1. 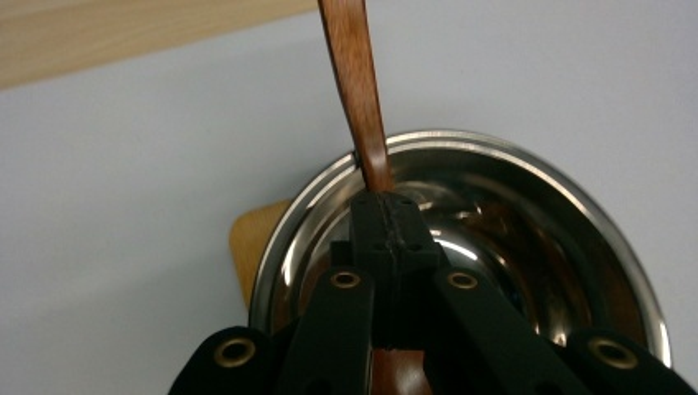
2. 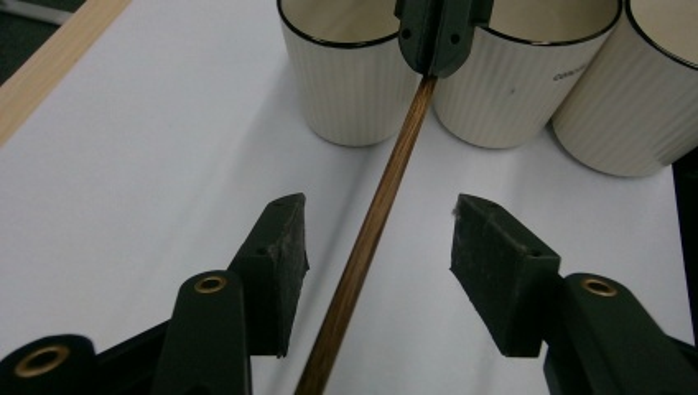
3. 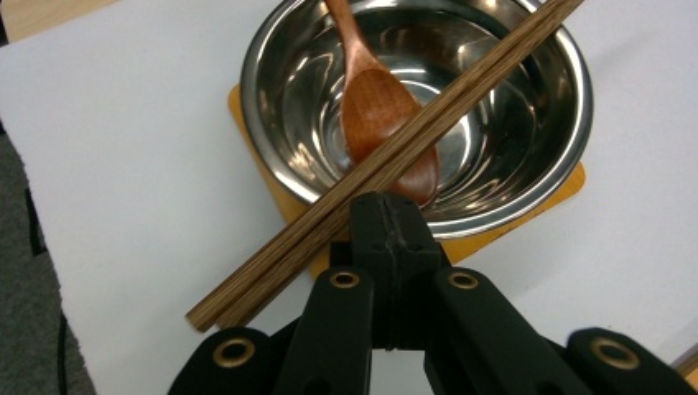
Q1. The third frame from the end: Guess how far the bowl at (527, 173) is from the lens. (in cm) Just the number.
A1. 13.6

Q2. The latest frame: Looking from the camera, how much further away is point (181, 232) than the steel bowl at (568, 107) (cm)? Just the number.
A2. 3.7

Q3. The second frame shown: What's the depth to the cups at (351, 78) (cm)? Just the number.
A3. 20.6

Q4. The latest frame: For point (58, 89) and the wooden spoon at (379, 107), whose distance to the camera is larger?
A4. point (58, 89)

